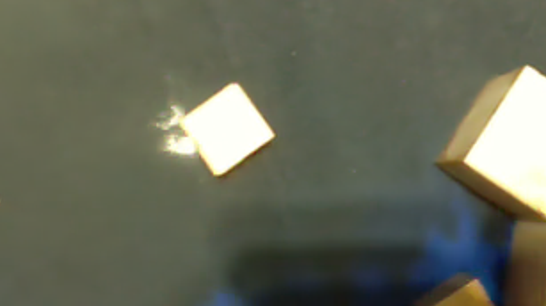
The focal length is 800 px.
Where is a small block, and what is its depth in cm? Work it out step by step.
Position in the image: (224, 125)
Edges: (198, 149), (256, 108)
Span in pixels = √((256 - 198)² + (149 - 108)²) = 71 px
Real span ≈ 3.1 cm
Depth = focal length · real span / span in pixels = 800 · 3.1 / 71 = 34.9 cm
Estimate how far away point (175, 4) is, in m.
0.38
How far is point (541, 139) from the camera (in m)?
0.35
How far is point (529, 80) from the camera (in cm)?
34.6
